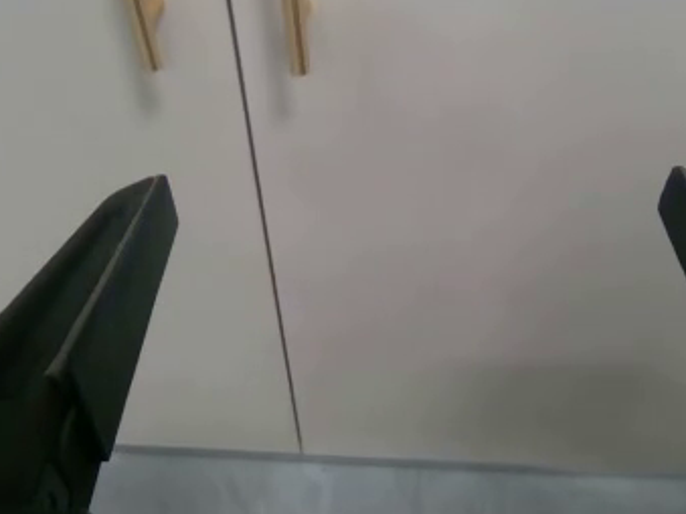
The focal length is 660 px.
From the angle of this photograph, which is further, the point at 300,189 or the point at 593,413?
the point at 593,413

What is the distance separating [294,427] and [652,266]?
14.83 inches

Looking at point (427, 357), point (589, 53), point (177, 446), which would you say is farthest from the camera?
point (177, 446)

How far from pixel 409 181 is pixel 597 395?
0.30m

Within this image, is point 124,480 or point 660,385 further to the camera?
point 124,480

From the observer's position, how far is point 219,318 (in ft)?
1.79

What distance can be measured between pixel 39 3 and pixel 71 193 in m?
0.14

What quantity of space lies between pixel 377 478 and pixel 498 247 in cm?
45.2

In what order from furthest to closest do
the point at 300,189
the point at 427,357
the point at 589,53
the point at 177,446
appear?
the point at 177,446 → the point at 427,357 → the point at 300,189 → the point at 589,53

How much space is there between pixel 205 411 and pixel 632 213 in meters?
0.43

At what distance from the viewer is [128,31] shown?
0.36 meters

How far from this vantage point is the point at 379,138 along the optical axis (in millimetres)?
401

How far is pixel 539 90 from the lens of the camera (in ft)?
1.20

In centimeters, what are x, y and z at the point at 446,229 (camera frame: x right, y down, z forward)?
(7.1, -1.9, 45.2)

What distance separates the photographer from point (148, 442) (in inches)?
28.15

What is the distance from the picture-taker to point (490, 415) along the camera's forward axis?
626mm

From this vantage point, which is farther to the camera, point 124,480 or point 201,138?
point 124,480

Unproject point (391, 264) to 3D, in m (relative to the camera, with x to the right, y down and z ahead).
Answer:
(0.036, 0.005, 0.483)

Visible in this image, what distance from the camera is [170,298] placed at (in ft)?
1.75

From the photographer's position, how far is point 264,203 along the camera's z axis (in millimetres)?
449

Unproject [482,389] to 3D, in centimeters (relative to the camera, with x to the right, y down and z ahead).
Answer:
(12.6, 11.9, 59.5)

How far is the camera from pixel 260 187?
17.43 inches

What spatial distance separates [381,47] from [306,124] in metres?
0.07
